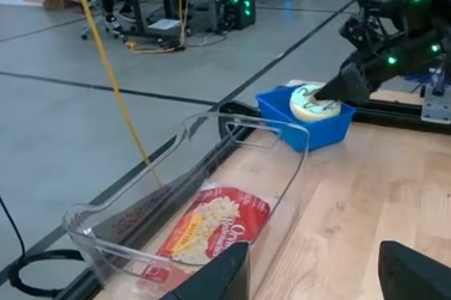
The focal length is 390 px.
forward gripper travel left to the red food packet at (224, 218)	12.5 inches
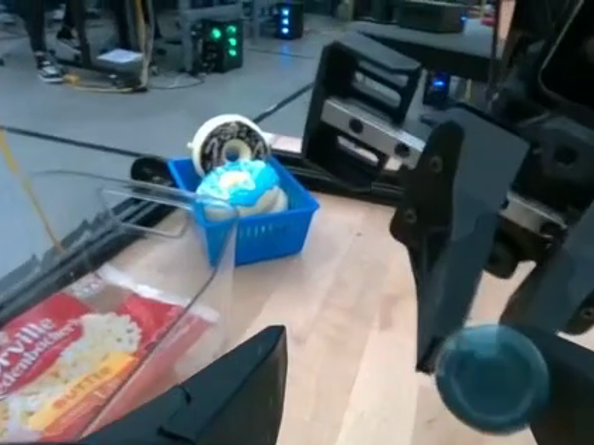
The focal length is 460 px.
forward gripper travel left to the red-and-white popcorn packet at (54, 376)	4.7 inches
